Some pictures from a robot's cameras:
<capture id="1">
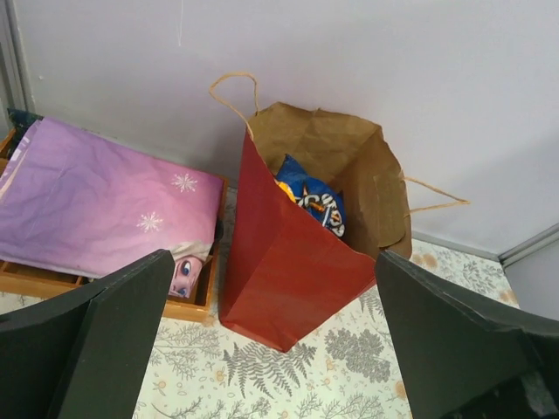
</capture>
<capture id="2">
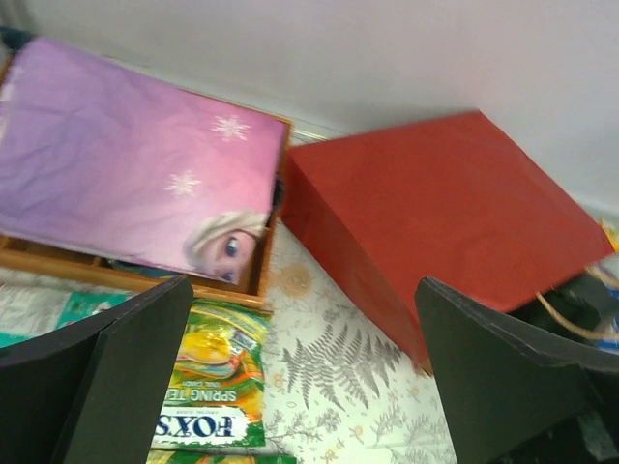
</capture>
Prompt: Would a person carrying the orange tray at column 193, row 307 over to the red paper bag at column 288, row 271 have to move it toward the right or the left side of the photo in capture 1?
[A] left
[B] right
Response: [B]

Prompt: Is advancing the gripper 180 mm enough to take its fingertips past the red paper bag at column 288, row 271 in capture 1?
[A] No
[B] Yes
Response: [B]

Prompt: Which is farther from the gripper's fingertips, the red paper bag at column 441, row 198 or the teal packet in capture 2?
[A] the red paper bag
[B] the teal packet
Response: [B]

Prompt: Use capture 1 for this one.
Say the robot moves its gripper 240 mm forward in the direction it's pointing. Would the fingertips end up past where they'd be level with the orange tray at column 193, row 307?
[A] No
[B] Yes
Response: [B]

